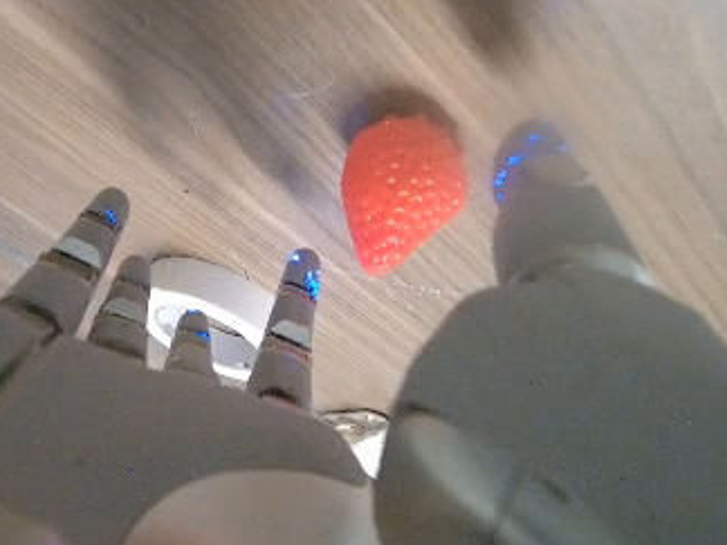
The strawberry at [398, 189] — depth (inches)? Approx. 6.1 in.
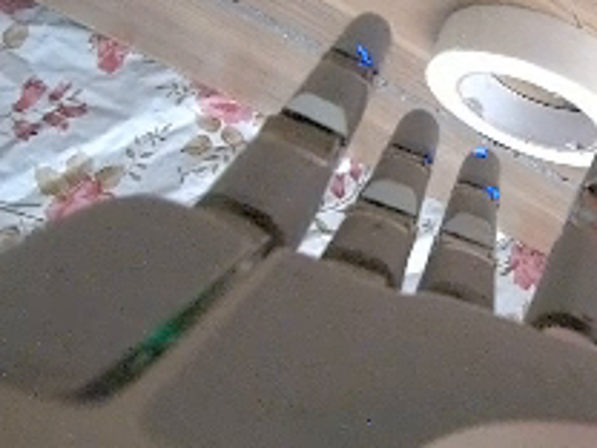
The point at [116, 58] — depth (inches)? Approx. 27.0 in.
